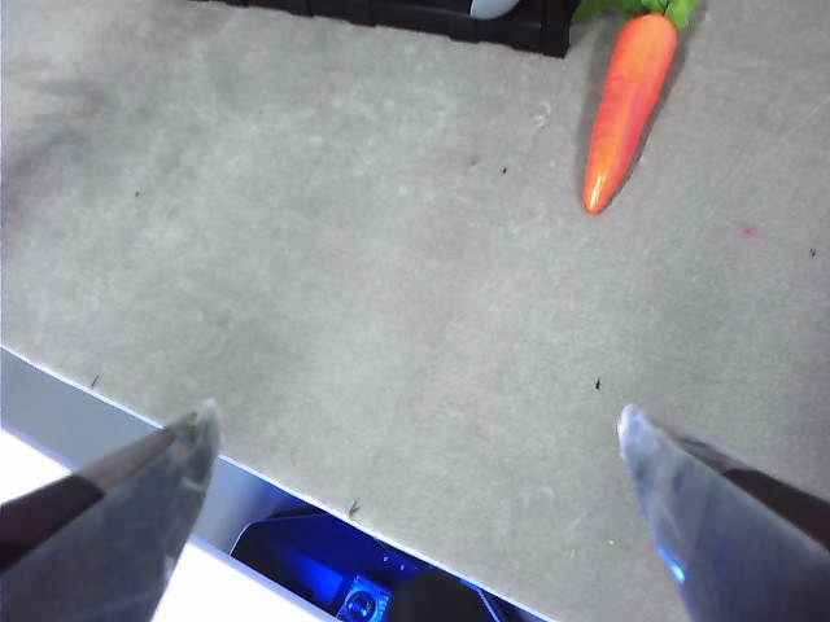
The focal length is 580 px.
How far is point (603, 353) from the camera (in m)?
0.35
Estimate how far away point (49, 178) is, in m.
0.51
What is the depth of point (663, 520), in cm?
11.6
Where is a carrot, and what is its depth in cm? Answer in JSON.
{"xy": [646, 42], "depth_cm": 38.1}
